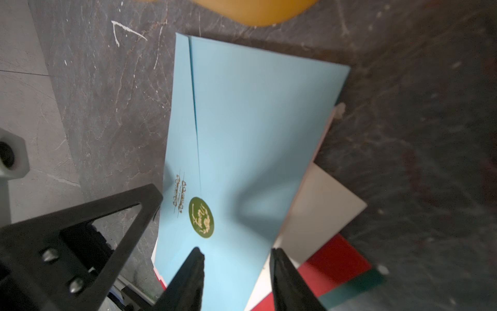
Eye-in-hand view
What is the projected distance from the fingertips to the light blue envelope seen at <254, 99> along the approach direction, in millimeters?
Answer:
38mm
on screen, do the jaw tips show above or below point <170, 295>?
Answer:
above
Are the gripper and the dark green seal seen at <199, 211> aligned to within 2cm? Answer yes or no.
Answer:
no
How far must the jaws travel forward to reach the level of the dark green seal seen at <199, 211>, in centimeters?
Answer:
5.1cm
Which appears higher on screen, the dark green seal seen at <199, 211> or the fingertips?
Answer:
the dark green seal seen at <199, 211>
